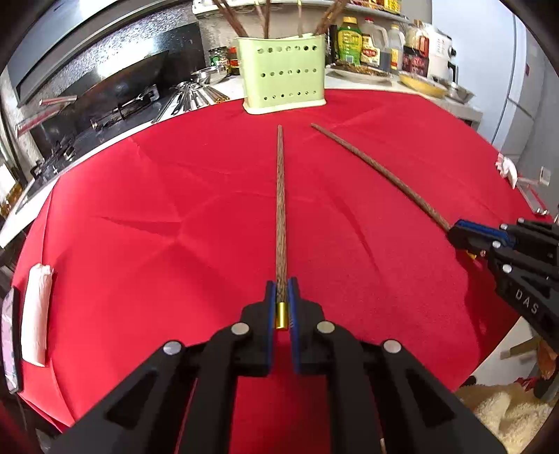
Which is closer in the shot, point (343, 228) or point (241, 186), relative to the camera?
point (343, 228)

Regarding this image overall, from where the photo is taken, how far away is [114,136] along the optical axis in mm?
359

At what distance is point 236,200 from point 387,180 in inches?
5.85

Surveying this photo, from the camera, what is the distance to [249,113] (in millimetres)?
314

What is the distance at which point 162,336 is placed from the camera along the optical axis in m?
0.118

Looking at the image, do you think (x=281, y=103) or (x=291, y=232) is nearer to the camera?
(x=291, y=232)

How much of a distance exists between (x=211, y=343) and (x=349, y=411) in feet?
0.171

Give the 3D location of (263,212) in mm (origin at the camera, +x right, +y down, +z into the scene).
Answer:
(-12, -19, 176)

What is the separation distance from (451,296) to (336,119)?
0.276m

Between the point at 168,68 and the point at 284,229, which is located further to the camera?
the point at 168,68

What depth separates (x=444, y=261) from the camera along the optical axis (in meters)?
0.134

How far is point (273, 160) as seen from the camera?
0.220 metres

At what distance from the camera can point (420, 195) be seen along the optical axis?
17.8cm

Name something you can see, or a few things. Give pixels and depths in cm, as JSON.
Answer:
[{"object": "green holder", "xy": [285, 80], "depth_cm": 27.5}, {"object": "chopstick", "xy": [280, 210], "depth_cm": 17.0}]

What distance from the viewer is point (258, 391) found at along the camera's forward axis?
0.320 ft

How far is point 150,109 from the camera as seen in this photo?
435 millimetres

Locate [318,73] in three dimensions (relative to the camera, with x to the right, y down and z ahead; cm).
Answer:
(6.5, -26.7, 27.6)
